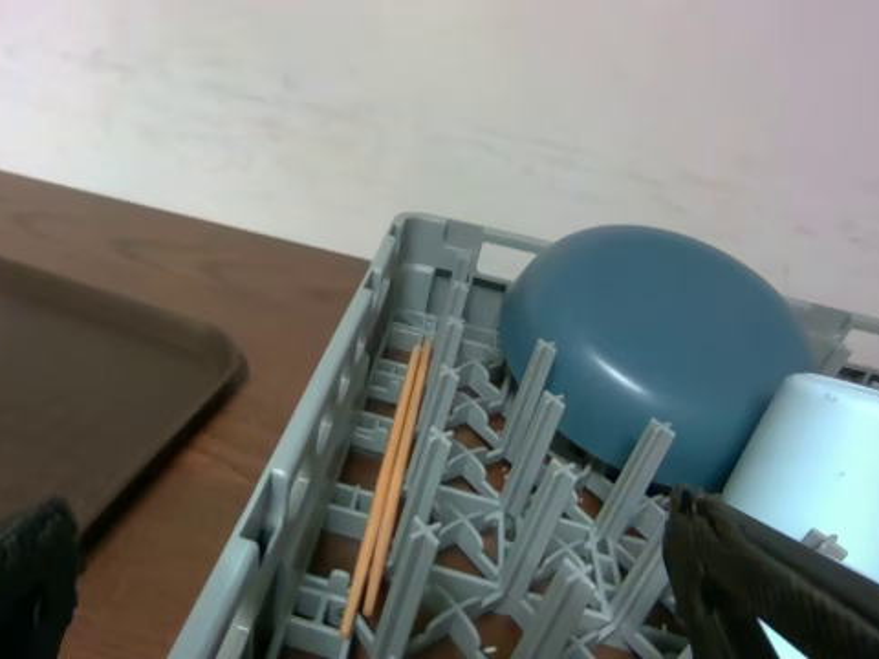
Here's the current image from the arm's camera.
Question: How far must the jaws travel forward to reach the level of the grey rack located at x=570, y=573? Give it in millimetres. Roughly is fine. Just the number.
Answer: 80

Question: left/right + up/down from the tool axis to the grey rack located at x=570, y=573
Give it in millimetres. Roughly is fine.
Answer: right 73 and down 92

